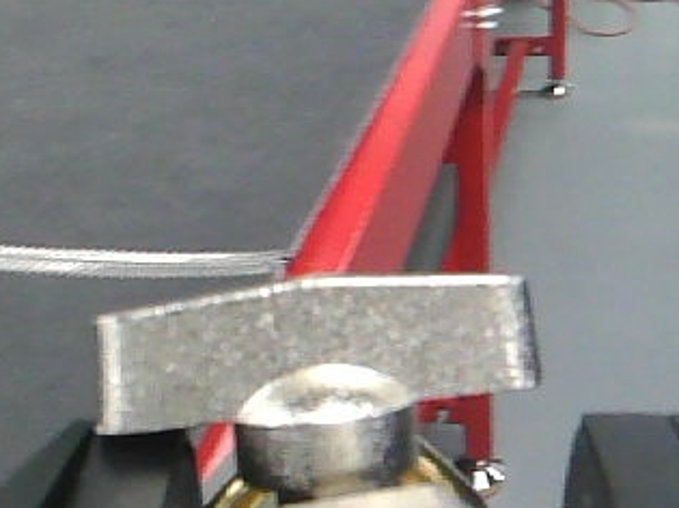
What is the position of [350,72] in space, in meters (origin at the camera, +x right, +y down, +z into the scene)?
(0.010, -0.162, 0.936)

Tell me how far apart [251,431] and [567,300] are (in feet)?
6.176

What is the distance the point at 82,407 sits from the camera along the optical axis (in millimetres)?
584

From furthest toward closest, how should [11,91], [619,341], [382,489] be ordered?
1. [619,341]
2. [11,91]
3. [382,489]

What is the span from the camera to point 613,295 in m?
1.942

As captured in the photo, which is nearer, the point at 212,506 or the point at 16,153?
the point at 212,506

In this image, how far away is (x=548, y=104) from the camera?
8.722 ft

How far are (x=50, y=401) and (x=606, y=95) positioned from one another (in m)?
2.278

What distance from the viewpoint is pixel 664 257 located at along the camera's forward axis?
2.024m

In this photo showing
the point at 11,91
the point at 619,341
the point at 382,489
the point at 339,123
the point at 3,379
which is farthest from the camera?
the point at 619,341

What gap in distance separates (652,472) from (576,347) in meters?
1.769

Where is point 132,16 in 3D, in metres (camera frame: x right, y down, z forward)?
(-0.220, -0.253, 1.120)

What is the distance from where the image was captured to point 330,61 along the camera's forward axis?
3.141 feet

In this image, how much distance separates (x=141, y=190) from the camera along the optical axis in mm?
789

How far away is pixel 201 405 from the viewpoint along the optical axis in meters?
0.116

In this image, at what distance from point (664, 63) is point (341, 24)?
1971mm

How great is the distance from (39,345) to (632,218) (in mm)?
1714

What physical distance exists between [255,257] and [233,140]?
0.574ft

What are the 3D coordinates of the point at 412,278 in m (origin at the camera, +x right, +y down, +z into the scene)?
(0.008, 0.003, 0.120)

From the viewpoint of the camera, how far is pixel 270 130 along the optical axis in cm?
85.4

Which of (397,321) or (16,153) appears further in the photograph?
(16,153)

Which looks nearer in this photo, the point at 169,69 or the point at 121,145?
the point at 121,145

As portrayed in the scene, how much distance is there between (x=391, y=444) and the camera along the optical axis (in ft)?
0.368
